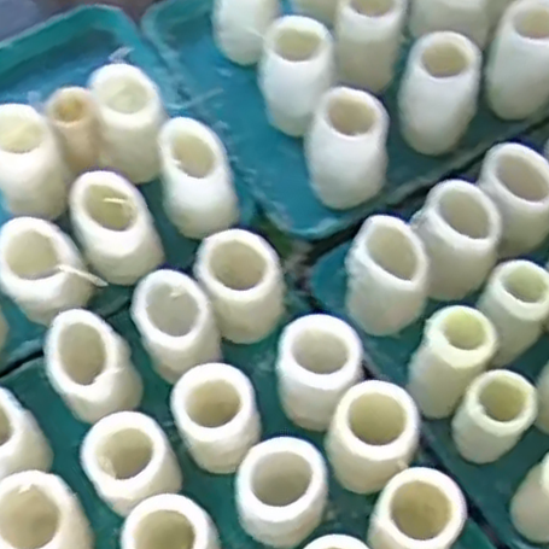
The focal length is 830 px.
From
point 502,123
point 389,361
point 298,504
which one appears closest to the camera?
point 298,504

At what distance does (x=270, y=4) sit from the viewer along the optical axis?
0.860 metres

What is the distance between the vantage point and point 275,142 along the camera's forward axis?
2.822 ft

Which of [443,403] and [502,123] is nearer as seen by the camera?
[443,403]

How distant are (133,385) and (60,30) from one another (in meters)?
0.433

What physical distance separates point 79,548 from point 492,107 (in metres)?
0.581

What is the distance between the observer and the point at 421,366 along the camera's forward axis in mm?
670

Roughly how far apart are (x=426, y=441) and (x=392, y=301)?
124mm

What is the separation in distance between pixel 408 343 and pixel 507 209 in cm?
14.7

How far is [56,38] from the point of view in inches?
36.15

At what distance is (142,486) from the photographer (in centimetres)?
60.8

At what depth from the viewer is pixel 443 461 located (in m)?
0.693

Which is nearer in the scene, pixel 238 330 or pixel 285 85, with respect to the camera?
pixel 238 330

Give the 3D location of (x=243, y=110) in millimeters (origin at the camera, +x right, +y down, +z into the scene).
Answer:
(-33, -173, 890)

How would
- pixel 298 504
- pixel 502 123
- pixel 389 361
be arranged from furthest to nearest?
1. pixel 502 123
2. pixel 389 361
3. pixel 298 504

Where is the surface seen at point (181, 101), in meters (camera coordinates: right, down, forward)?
(-0.096, -0.177, 0.868)

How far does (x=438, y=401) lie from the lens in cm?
67.6

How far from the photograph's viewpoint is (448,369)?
651mm

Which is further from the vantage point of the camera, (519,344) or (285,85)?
(285,85)

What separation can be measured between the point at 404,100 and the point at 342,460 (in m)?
0.370

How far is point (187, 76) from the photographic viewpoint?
2.931ft

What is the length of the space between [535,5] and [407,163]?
0.185m

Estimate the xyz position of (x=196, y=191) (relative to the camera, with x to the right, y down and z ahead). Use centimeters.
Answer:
(-6.9, -7.3, 73.9)
